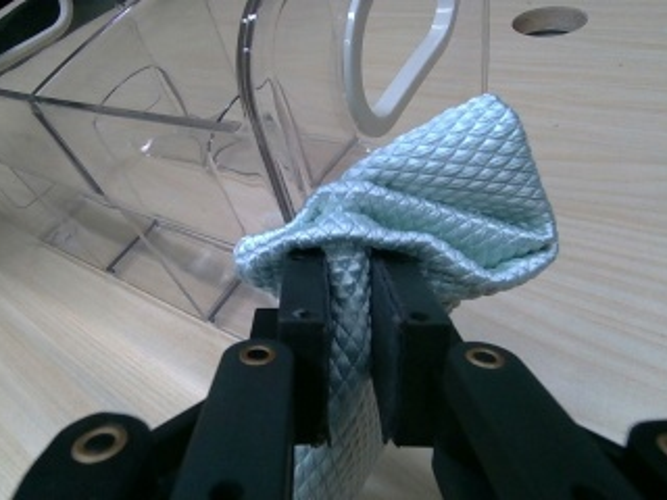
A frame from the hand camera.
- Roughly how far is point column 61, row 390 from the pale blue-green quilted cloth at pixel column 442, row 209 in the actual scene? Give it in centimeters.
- My estimate is 19.6 cm.
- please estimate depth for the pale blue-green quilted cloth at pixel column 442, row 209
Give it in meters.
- Maybe 0.097 m.
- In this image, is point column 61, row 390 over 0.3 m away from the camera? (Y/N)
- N
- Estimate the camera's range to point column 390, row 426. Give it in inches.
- The depth is 3.0 in.
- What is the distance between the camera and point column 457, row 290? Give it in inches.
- Roughly 4.0 in.
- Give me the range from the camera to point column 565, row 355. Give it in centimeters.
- That's 17.5 cm.
